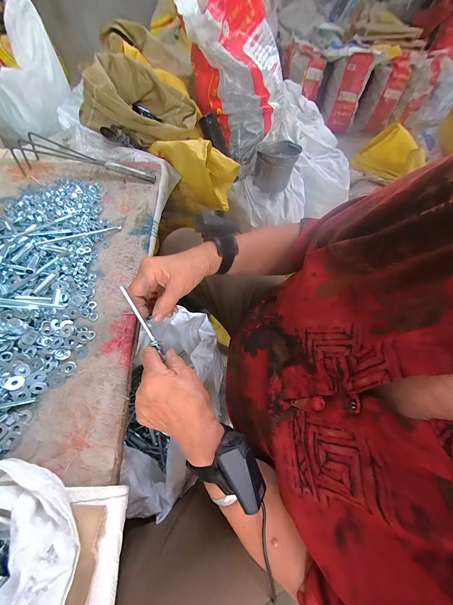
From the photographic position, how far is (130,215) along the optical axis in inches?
18.84

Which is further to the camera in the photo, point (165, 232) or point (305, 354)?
point (165, 232)

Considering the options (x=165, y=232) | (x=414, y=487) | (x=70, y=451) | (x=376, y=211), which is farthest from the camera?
(x=165, y=232)

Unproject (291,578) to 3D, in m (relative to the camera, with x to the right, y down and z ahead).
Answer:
(0.068, 0.287, 0.234)

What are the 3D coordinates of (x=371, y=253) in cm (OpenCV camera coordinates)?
(13.9, -4.7, 21.4)

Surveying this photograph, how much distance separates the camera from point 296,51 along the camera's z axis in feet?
5.486

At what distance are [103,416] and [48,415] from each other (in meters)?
0.068

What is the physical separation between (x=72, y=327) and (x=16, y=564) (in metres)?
0.246

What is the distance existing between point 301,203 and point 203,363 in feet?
2.298

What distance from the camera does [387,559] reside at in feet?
0.511

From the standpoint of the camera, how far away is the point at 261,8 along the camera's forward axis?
0.669 meters

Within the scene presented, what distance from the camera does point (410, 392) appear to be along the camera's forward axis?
0.162 meters

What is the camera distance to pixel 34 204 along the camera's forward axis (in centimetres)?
46.2

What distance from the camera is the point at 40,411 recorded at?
0.952 feet

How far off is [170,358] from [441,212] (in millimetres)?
313

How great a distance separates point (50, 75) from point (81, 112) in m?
0.465

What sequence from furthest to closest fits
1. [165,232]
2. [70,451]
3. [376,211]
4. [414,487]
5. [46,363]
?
[165,232] → [46,363] → [70,451] → [376,211] → [414,487]

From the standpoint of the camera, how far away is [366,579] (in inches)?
6.28

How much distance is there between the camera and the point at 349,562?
16.8 cm

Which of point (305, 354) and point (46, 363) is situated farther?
point (46, 363)

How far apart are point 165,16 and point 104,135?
172.8 centimetres

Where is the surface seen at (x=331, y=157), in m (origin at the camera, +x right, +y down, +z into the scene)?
(0.462, -0.637, 0.986)
